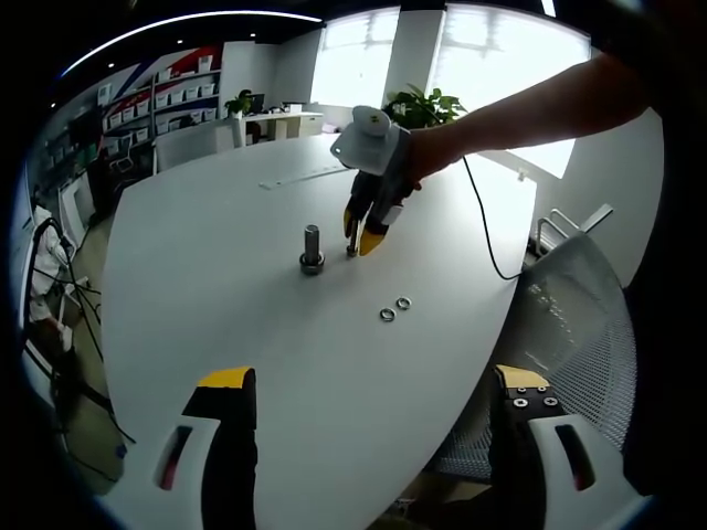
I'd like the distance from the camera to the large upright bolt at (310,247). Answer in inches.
11.6
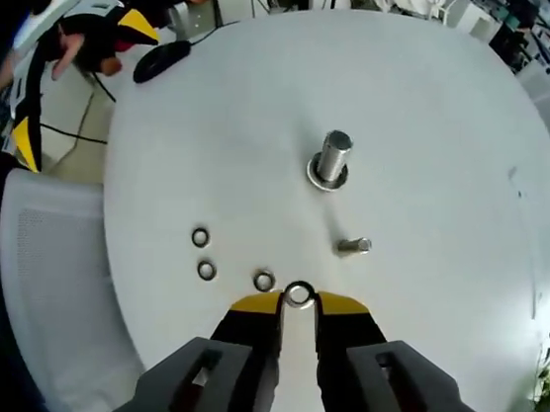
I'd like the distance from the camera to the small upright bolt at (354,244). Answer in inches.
4.9
